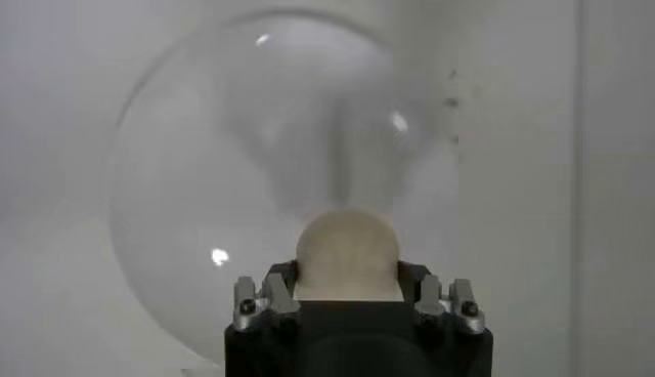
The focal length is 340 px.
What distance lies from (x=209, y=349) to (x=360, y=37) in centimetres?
30.9

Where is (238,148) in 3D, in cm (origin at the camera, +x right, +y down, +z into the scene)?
(-8.1, -3.9, 29.9)

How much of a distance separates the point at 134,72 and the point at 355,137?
0.650 ft

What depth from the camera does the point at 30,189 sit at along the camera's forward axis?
0.907ft

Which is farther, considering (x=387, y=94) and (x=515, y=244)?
(x=515, y=244)

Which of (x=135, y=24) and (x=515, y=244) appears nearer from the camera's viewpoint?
(x=135, y=24)

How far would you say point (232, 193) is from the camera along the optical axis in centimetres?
29.9

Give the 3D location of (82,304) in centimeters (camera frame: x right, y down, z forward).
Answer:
(-21.2, 9.5, 28.6)

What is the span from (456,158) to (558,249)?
15.5cm

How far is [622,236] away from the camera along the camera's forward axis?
0.36m

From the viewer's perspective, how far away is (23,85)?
0.27 metres

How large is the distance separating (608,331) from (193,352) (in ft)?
1.41

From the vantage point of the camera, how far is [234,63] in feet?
0.95

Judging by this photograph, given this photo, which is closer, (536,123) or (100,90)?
(100,90)

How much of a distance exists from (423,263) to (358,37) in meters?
0.22

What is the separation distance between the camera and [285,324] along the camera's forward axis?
0.14m

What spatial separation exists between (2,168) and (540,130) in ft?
1.61

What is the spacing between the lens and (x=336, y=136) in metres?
0.31

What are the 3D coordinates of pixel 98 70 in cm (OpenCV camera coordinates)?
(-19.4, -10.2, 28.1)

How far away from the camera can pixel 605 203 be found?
360 mm

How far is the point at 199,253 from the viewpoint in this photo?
293mm
